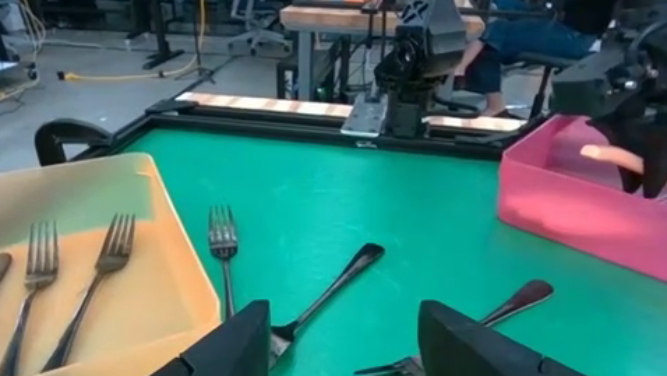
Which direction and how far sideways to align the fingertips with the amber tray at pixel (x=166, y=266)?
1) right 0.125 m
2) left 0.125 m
2
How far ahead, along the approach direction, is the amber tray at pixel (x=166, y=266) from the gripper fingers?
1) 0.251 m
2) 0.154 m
1
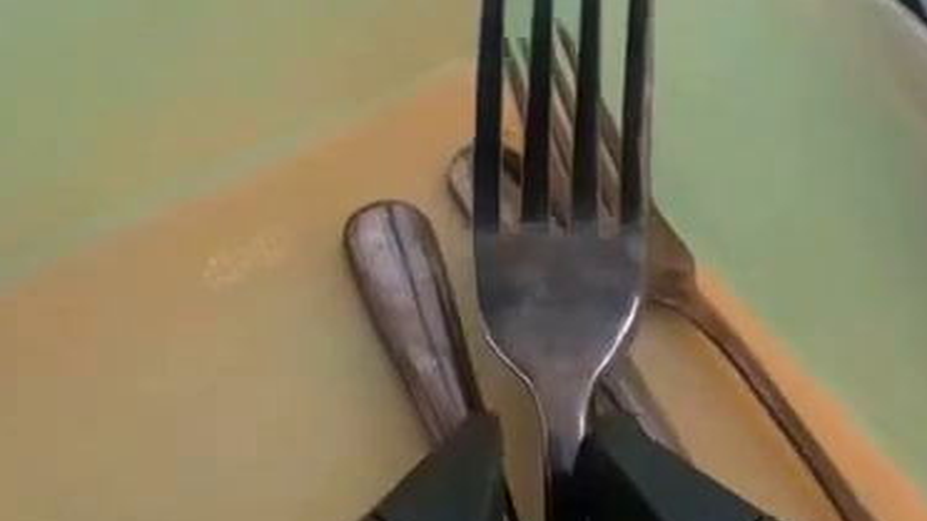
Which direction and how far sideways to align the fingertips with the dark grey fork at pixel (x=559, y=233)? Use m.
right 0.002 m
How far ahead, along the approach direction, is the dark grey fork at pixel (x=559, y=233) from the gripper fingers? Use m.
0.008 m
